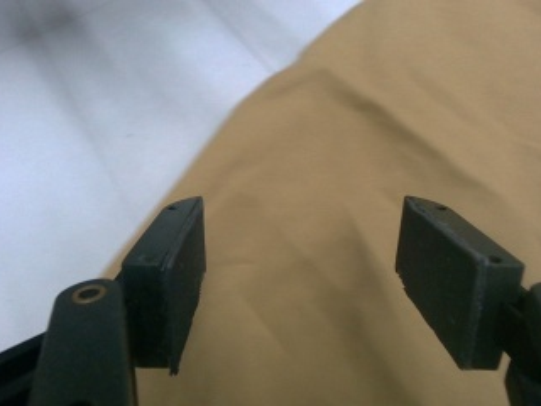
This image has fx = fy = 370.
(1) camera-to-tan cloth at pixel (435,109) minus camera-to-point (171,293), in mm?
Solution: 98
(2) What's the range from the camera to point (288,315), in mm?
Solution: 130
(3) Estimate the distance between the camera and point (295,351). [mm]
Solution: 125
(4) What is the distance between point (288,315) and the tan cloth at pixel (435,109), measured point to point, in mm?
Solution: 114
(5) How do point (183,362) and point (76,180) compare, which is closer to the camera?
Solution: point (183,362)
(6) How far from the camera would you say point (245,36) is, in mm?
Solution: 201
(7) Find the distance between point (183,320) and the camera. [mm]
Solution: 77
(8) Kindly provide the distance between point (171,293) and point (183,320). [mm]
Solution: 11
